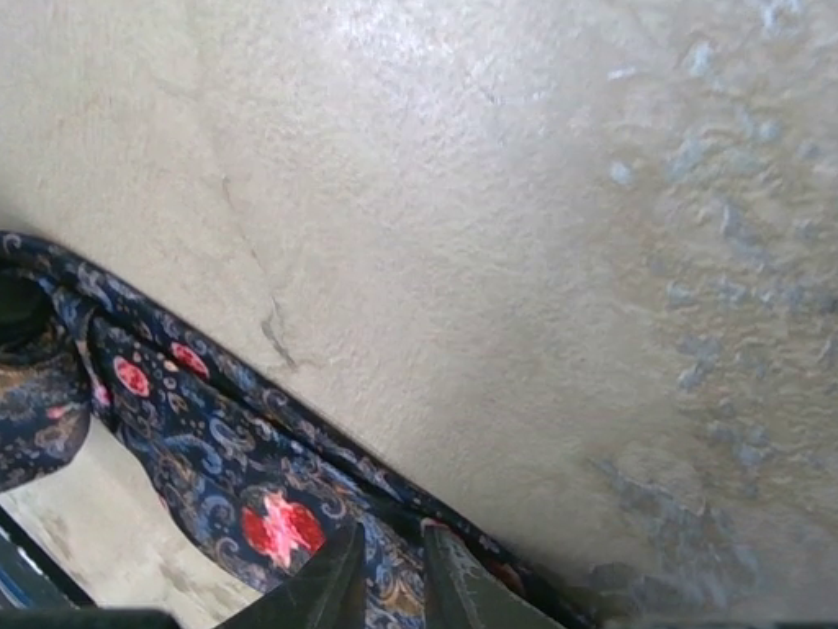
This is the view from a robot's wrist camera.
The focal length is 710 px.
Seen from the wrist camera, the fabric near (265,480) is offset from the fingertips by 3.0 cm left.
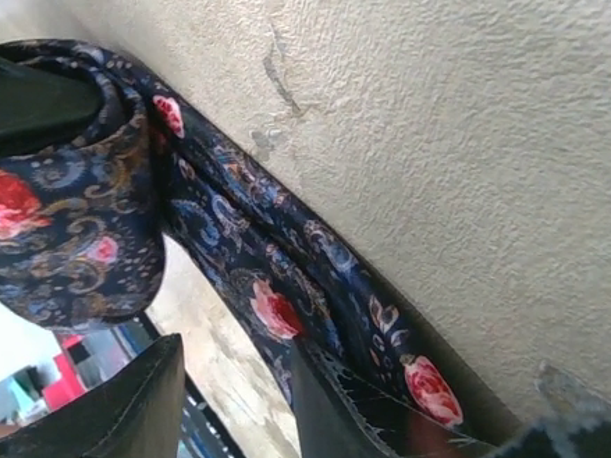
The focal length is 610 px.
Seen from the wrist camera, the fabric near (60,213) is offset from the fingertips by 4.2 cm left.
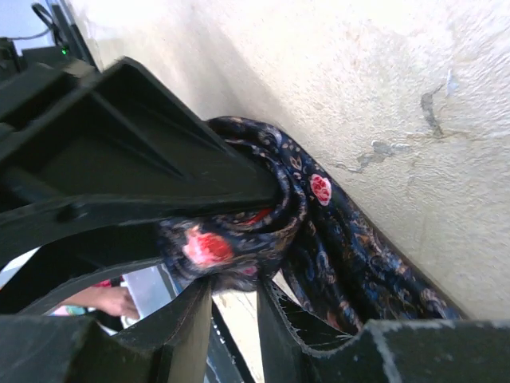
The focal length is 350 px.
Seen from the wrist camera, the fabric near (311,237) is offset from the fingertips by 3.2 cm right.
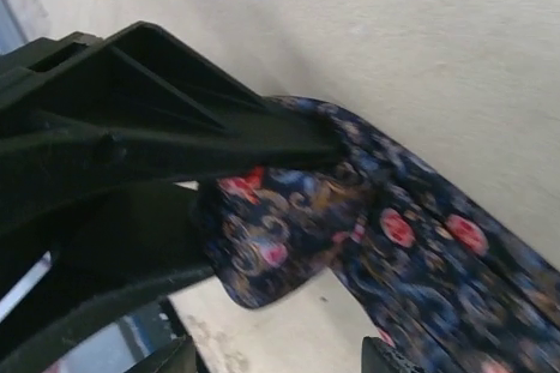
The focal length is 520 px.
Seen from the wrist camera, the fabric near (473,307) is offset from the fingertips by 5.7 cm right.
